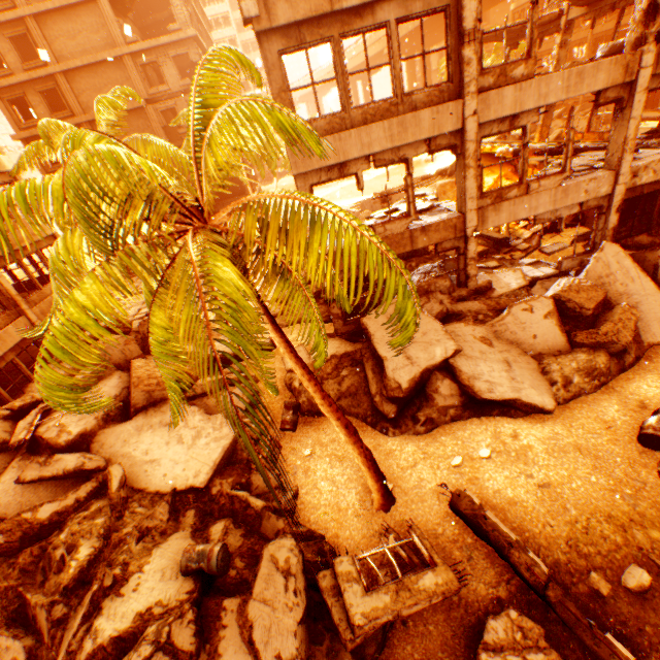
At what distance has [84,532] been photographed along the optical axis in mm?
7387

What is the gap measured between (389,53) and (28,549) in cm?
1408

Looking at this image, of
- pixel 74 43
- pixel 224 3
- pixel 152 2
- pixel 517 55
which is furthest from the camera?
pixel 224 3

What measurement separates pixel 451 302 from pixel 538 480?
5917 millimetres

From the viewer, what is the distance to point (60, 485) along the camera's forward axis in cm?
877

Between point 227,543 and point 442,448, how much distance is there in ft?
17.6

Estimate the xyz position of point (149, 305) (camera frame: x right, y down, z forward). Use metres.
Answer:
(-3.29, -0.44, 6.00)

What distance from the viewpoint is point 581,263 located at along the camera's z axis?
457 inches

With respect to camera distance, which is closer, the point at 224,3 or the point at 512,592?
the point at 512,592

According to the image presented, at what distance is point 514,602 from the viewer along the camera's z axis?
5527 mm

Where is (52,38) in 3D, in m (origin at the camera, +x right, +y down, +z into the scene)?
(-19.44, -20.37, 23.08)

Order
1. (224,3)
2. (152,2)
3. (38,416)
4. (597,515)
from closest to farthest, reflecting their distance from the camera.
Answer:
(597,515) < (38,416) < (152,2) < (224,3)

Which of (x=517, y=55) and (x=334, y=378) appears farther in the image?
(x=517, y=55)

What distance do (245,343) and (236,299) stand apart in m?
0.49

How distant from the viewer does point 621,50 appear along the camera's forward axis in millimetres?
10164

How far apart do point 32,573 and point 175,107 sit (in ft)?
98.8

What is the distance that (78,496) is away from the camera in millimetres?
8125

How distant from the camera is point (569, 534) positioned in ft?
20.1

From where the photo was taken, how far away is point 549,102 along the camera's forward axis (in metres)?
9.07

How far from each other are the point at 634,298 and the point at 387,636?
11.0 metres

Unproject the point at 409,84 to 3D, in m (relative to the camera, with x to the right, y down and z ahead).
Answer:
(14.01, -43.11, 57.84)

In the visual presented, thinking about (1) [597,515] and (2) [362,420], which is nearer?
(1) [597,515]

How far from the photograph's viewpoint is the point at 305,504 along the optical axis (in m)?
8.38
